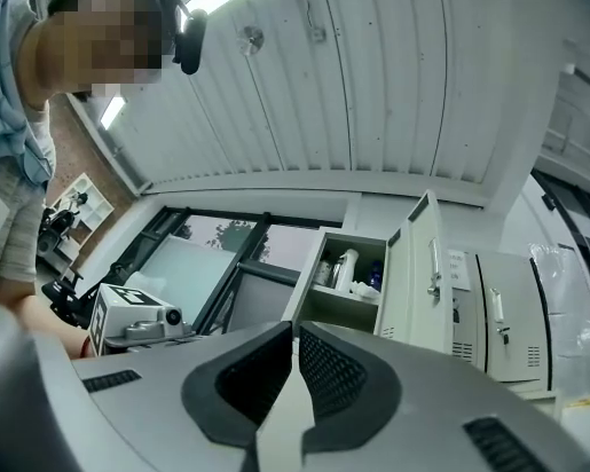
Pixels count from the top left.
farther from viewpoint the point at [218, 217] vs the point at [301, 290] ... The point at [218, 217]
farther from viewpoint the point at [209, 205] vs the point at [384, 123] ... The point at [209, 205]
farther from viewpoint the point at [367, 123] vs the point at [212, 274] ... The point at [212, 274]
the point at [266, 195] camera range ... 1.79 m
the point at [266, 195] / the point at [384, 123] distance ... 1.28 m
Euclidean distance the point at [209, 205] to the point at [301, 290] ... 2.38 m
